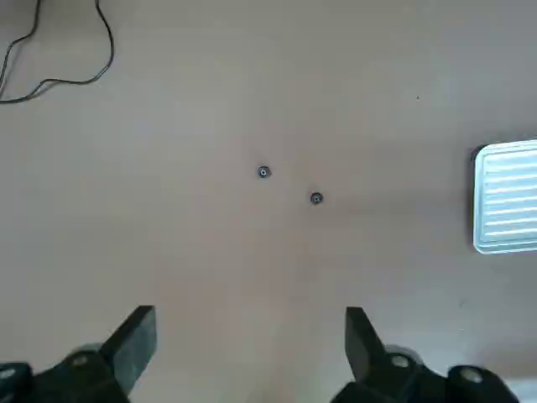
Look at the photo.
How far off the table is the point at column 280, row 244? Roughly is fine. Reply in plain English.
Its height is 0 mm.
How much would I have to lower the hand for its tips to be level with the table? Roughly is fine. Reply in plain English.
The drop is 441 mm.
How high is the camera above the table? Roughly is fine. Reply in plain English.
It's 582 mm up.
